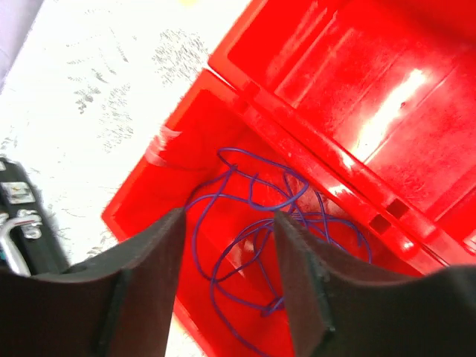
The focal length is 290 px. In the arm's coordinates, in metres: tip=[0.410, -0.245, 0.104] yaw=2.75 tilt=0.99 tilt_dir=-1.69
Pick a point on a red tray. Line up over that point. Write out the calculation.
Red tray: at (367, 79)
Spot straight below the gripper: (269, 210)
Gap right in the picture ≈ 0.070 m
Gap up in the picture ≈ 0.090 m
Picture right, in the arm's axes = (cos(yaw), sin(yaw)) = (cos(2.75), sin(2.75)) = (-0.924, 0.382)
Picture up, in the arm's axes = (-sin(yaw), cos(yaw)) = (-0.382, -0.924)
Move = gap right × picture right + gap up × picture up = 0.070 × (-0.924, 0.382) + 0.090 × (-0.382, -0.924) = (-0.099, -0.056) m
Goal = tip + move = (0.410, -0.245) + (-0.099, -0.056) = (0.311, -0.301) m
Length of the move = √((-0.099)² + (-0.056)²) = 0.114 m
Lined up before the move (within 0.02 m)? 0.114 ≥ 0.02, so no
